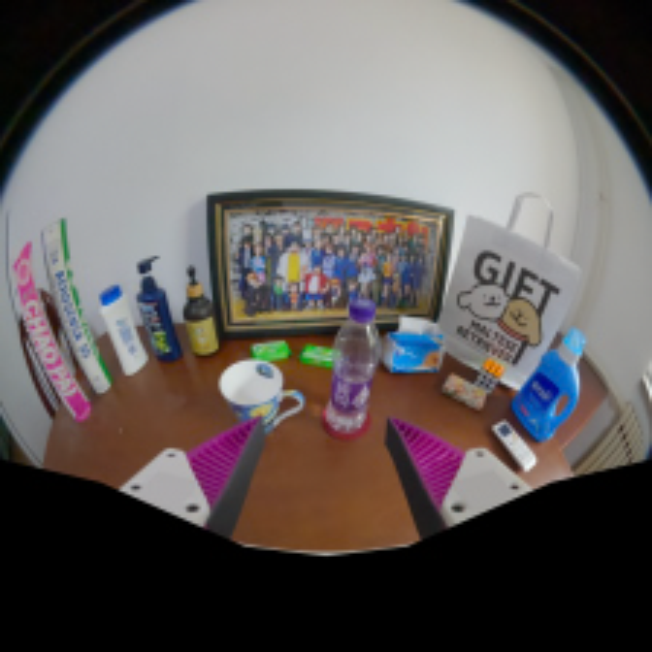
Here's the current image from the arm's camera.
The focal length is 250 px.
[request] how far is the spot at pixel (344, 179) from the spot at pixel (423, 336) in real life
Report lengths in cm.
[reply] about 40.7 cm
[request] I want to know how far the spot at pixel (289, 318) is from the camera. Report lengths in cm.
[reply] about 61.3 cm
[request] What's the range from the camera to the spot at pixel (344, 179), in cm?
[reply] about 53.5 cm
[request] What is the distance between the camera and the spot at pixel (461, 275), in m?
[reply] about 0.521 m
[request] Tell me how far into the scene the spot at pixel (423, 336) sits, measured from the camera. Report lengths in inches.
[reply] about 20.4 in
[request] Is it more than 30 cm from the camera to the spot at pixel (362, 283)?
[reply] yes
